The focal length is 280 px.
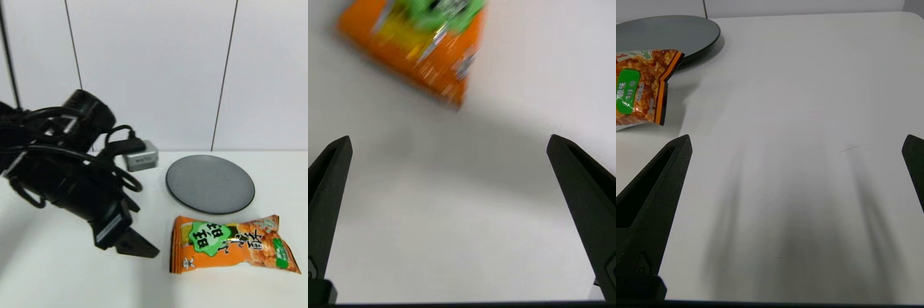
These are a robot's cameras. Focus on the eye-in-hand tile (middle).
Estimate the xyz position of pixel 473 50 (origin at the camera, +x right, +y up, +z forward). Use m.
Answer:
(0.008, 0.082, 0.222)

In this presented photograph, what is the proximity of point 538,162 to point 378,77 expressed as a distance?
155mm

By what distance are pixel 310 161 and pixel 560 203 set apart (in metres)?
0.219

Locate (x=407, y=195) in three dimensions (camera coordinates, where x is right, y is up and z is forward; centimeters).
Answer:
(-4.6, -3.5, 22.6)

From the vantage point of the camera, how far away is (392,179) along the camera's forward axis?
0.733 ft

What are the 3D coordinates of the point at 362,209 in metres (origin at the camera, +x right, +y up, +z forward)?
(-0.082, -0.045, 0.218)

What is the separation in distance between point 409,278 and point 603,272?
0.581ft

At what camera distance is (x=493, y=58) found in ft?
0.792

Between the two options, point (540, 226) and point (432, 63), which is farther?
point (540, 226)

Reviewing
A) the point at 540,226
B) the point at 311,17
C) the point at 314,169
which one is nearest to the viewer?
the point at 314,169

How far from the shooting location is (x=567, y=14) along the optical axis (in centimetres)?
25.6

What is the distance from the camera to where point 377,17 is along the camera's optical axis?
20.3cm

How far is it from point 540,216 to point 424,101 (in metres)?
0.144

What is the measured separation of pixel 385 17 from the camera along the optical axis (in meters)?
0.204

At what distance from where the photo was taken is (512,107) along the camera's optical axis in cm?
24.6

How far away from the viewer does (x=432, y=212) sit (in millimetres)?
231

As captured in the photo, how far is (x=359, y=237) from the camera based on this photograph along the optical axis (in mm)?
218

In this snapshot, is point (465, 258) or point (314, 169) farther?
point (465, 258)

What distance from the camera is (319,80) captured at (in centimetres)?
20.9

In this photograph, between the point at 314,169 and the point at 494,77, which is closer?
the point at 314,169

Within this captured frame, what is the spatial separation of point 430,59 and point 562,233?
0.626 ft

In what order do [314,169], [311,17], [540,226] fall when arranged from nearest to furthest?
1. [314,169]
2. [311,17]
3. [540,226]

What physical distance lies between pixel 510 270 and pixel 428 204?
95mm
